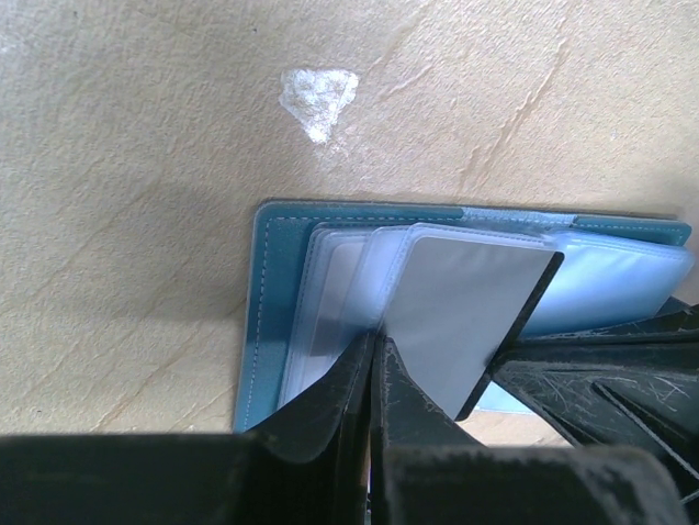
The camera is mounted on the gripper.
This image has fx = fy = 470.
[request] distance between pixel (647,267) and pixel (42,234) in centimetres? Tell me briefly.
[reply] Looks like 18.7 cm.
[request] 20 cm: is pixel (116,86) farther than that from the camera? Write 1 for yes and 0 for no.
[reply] 0
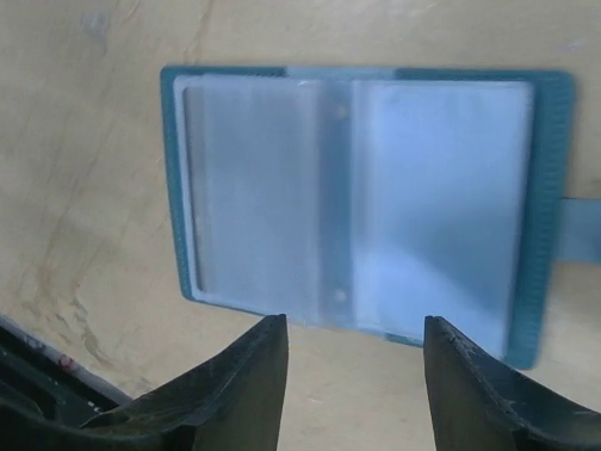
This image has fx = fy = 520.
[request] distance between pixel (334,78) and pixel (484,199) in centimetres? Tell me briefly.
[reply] Looks like 6.8 cm.
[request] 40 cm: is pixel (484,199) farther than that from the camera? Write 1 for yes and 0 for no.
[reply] 0
